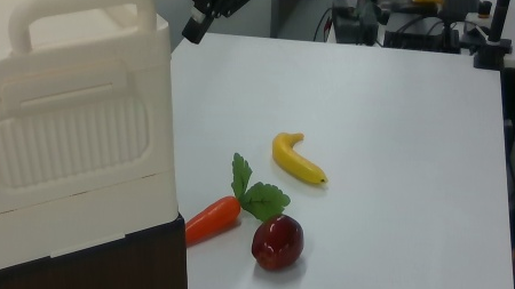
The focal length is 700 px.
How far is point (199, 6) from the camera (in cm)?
82.1
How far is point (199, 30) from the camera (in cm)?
84.9
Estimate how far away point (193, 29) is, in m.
0.845
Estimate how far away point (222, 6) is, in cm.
84.3
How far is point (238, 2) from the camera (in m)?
0.862
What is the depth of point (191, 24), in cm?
84.6
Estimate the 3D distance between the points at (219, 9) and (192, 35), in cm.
4.4
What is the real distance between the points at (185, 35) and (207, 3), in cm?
5.6
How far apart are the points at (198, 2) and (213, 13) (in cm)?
2.8
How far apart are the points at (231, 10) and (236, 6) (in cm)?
0.8
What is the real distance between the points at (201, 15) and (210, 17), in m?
0.013
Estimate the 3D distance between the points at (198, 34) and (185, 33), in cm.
1.8
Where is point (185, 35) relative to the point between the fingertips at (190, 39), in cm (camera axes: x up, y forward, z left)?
0.3, -0.5, 0.6
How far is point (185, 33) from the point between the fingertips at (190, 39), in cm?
0.9
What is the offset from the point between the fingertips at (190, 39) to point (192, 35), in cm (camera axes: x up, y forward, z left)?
0.1, -1.3, -0.3
